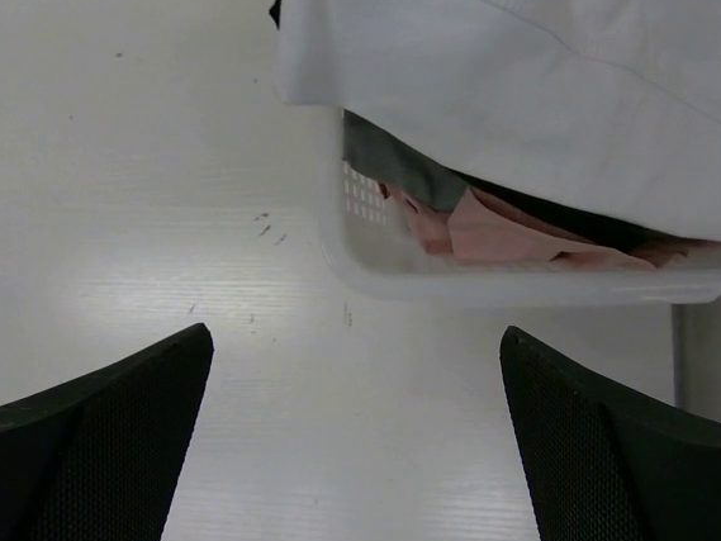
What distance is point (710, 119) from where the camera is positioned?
24.5 cm

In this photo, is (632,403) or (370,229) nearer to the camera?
(632,403)

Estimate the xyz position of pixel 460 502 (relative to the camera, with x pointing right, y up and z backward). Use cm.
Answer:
(7.3, -16.9, -35.9)

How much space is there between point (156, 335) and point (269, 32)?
24.7 centimetres

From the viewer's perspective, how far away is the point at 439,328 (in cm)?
36.5

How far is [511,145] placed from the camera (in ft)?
0.742

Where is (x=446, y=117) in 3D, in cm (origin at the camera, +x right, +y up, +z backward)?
(3.9, 6.9, -22.2)

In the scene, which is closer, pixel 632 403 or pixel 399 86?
pixel 632 403

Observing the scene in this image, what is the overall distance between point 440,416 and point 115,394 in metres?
0.299

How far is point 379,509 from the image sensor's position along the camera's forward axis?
1.191 ft

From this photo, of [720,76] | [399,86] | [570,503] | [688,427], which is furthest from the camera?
[720,76]

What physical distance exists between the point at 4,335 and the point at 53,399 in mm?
375

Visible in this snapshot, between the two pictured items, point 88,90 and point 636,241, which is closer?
point 636,241

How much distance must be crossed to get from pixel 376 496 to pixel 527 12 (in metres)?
0.322

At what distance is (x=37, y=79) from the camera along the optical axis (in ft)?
1.299

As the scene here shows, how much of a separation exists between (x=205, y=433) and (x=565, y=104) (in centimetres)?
32.6

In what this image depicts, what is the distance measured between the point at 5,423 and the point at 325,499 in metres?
0.325

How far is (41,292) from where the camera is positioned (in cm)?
39.0

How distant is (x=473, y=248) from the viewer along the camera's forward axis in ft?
0.895

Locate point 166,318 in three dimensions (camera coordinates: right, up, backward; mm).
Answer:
(-147, -37, -381)

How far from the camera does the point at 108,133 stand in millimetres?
390

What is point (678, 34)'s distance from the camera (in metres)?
0.230

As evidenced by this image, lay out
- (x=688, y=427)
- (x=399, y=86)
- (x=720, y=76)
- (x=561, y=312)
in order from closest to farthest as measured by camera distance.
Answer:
(x=688, y=427)
(x=399, y=86)
(x=720, y=76)
(x=561, y=312)
